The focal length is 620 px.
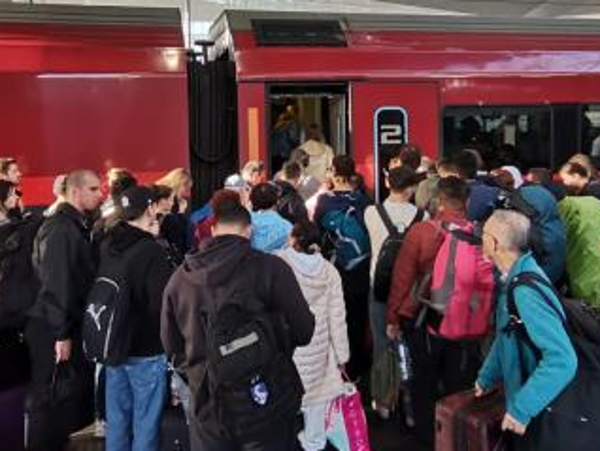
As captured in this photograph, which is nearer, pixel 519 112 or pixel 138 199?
pixel 138 199

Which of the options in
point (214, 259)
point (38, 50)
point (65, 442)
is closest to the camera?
point (214, 259)

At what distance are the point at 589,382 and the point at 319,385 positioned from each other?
1.42 meters

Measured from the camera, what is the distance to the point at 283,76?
644 centimetres

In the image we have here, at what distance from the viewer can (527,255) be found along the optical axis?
2.45 m

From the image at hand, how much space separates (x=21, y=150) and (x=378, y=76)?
3.84m

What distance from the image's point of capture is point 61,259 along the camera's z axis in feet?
10.5

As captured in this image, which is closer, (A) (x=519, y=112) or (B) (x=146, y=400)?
(B) (x=146, y=400)

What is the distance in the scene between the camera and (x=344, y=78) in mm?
6692

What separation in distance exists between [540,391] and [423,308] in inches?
53.6

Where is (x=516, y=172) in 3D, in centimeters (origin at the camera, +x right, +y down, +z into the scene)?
(168, -43, 490)

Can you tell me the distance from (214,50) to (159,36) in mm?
1055

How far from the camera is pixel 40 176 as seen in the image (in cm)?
592

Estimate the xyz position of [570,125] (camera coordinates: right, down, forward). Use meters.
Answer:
(3.36, -1.27, 7.76)

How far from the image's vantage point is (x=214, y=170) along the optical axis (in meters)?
6.67

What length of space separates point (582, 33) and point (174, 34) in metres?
5.12

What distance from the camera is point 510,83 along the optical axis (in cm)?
740

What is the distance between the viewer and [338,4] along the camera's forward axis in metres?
22.0

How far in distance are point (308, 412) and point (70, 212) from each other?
1.72 meters

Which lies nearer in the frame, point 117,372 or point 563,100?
point 117,372

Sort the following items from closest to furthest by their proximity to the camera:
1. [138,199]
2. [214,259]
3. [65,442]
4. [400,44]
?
[214,259] → [138,199] → [65,442] → [400,44]

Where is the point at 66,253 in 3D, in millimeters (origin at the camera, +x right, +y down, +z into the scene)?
(-1220, 139, 3204)

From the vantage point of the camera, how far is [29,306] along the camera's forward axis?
10.8ft
